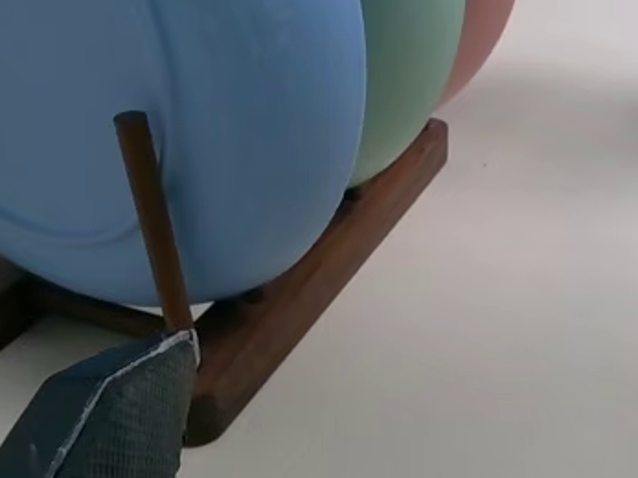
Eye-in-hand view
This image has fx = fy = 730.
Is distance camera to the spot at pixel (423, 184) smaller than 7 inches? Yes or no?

No.

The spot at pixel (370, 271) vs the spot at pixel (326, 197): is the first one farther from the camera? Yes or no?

Yes.

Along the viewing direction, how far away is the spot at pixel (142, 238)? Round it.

8 inches.

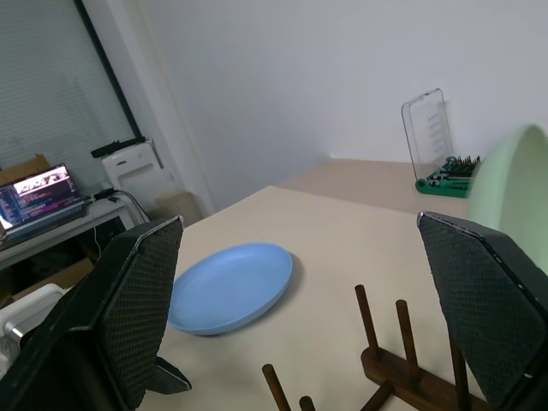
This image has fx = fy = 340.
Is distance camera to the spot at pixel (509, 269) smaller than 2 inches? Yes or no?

No.

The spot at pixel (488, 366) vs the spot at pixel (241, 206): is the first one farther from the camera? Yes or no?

No.

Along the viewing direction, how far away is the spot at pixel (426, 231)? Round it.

4 inches.

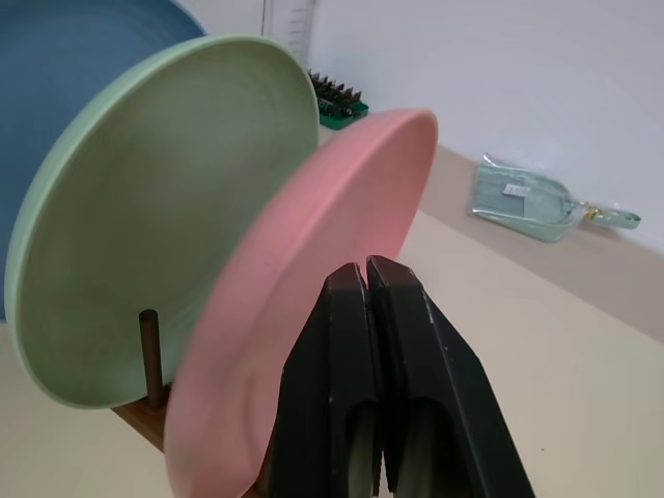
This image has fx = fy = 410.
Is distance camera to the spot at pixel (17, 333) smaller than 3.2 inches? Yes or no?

No.

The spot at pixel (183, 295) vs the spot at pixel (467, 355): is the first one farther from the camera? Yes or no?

Yes.

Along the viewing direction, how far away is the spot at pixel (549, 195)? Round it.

22 inches.

